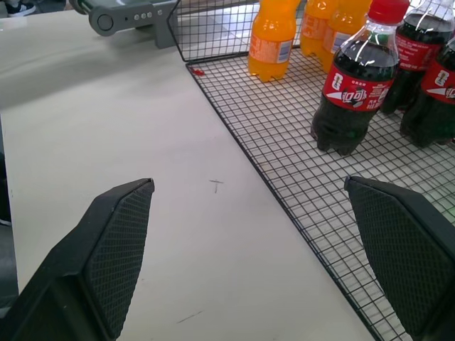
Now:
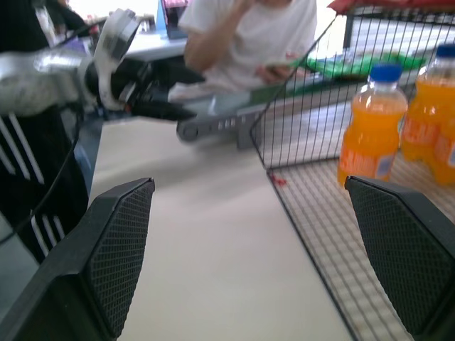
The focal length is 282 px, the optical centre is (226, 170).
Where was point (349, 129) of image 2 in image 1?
[257, 18]
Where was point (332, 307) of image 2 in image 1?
[244, 155]
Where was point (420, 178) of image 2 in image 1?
[312, 67]
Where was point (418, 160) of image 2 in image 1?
[312, 54]
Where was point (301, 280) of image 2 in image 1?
[220, 141]
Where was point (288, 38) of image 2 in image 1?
out of view
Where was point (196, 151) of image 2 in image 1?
[113, 49]
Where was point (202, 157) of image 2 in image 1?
[120, 53]
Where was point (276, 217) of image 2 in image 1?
[197, 99]
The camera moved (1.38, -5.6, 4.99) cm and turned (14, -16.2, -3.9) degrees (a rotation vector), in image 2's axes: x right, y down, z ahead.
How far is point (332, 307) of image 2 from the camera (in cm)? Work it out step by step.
In image 1: (244, 155)
Lens distortion: small
Without the rotation = (244, 155) rotated by (-14, 16.2, 3.9) degrees = (328, 231)
Shift in y = 231 - 307 = -76 px
Pixels from centre = 231 - 170 = 61 px
Depth = (focal length * move down - pixels from centre * move ahead) / shift = (282 * (-5.6) - 61 * 4.99) / (-76) = (-1579.2 - 304.39) / (-76) = -1883.59 / (-76) = 24.8 cm
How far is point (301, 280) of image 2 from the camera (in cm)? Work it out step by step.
In image 1: (220, 141)
Lens distortion: small
Without the rotation = (220, 141) rotated by (-14, 16.2, 3.9) degrees = (302, 213)
Shift in y = 213 - 280 = -67 px
Pixels from centre = 213 - 170 = 43 px
Depth = (focal length * move down - pixels from centre * move ahead) / shift = (282 * (-5.6) - 43 * 4.99) / (-67) = (-1579.2 - 214.57) / (-67) = -1793.77 / (-67) = 26.8 cm
